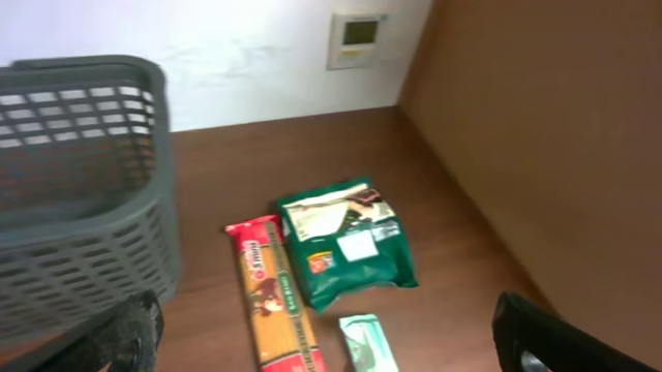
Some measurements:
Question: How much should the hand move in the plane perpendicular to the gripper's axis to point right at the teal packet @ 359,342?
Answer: Right 43 millimetres and down 331 millimetres.

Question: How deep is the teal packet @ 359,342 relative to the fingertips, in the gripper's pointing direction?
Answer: 270 millimetres.

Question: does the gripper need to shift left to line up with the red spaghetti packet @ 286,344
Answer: Yes.

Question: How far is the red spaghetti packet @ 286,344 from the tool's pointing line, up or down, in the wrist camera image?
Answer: Down 333 millimetres.

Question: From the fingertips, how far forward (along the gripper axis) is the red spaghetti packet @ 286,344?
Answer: 267 millimetres.

